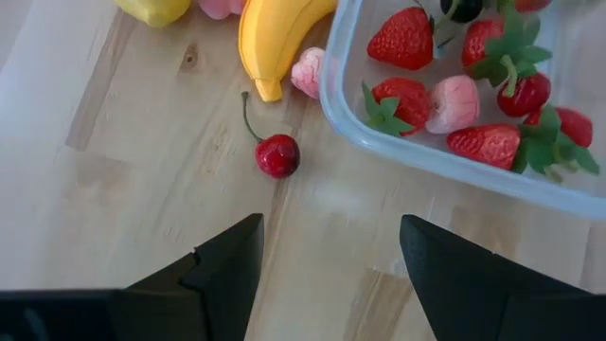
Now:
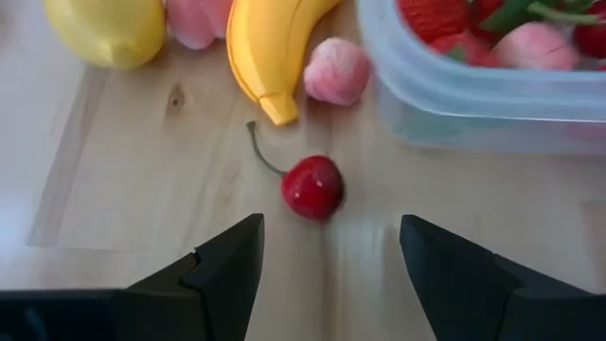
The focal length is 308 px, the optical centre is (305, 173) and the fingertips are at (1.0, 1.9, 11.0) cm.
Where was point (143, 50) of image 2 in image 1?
[172, 15]
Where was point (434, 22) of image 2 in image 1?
[393, 55]
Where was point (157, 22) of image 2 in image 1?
out of view
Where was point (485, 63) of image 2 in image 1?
[409, 110]
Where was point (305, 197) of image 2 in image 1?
[270, 162]
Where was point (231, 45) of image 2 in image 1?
[242, 33]
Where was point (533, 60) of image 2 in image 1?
[451, 104]
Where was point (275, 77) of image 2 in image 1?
[269, 68]
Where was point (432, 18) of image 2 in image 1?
[392, 52]
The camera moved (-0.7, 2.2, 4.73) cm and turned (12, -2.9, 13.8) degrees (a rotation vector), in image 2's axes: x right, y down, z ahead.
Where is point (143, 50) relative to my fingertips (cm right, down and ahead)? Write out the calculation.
Match in image 1: (172, 15)
Lens distortion: small
Without the rotation = (172, 15) rotated by (-12, 2.9, -13.8) degrees = (175, 122)
Parallax in y = 122 - 50 = 72 px
Pixels from centre = 122 - 173 = -51 px
Depth = (focal length · move down - pixels from centre · move ahead) / parallax = (308 · 2.2 - (-51) · 4.73) / 72 = (677.6 - (-241.23)) / 72 = 918.83 / 72 = 12.8 cm
Right of the camera = (x - centre x) · depth / focal length = (143 - 305) · 12.8 / 308 = -6.7 cm
Down from the camera = (y - centre y) · depth / focal length = (50 - 173) · 12.8 / 308 = -5.1 cm
Offset = (right, down, depth) - fingertips = (-6.7, -5.1, 12.8) - (1.0, 1.9, 11.0) = (-7.7, -7.0, 1.8) cm
Between the fingers? no
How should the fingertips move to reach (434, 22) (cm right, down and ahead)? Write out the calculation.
Match in image 1: (393, 55)
Lens distortion: small
Without the rotation = (393, 55) rotated by (-12, 2.9, -13.8) degrees = (382, 105)
Parallax in y = 105 - 22 = 83 px
Pixels from centre = 105 - 173 = -68 px
Depth = (focal length · move down - pixels from centre · move ahead) / parallax = (308 · 2.2 - (-68) · 4.73) / 83 = (677.6 - (-321.64)) / 83 = 999.24 / 83 = 12.0 cm
Right of the camera = (x - centre x) · depth / focal length = (434 - 305) · 12.0 / 308 = 5.0 cm
Down from the camera = (y - centre y) · depth / focal length = (22 - 173) · 12.0 / 308 = -5.9 cm
Offset = (right, down, depth) - fingertips = (5.0, -5.9, 12.0) - (1.0, 1.9, 11.0) = (4.0, -7.8, 1.0) cm
Between the fingers? no
